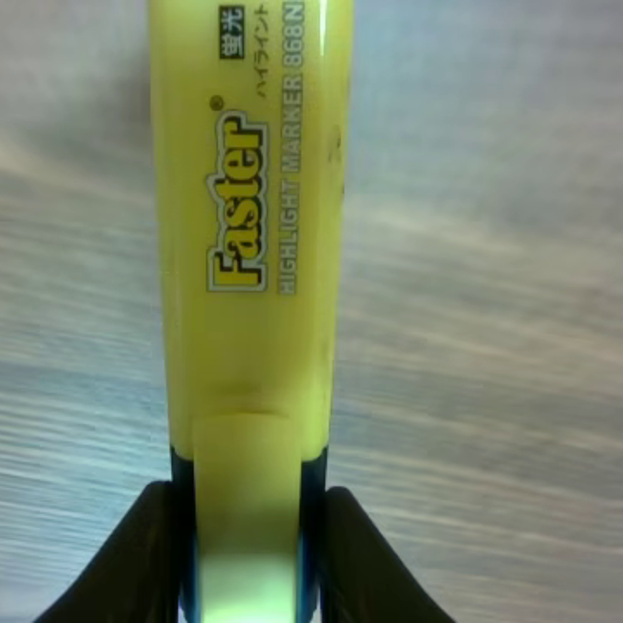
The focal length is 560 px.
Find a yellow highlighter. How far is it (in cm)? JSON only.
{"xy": [248, 57], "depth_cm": 6.6}
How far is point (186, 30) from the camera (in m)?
0.07
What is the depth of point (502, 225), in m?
0.18
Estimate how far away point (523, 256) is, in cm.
18.1
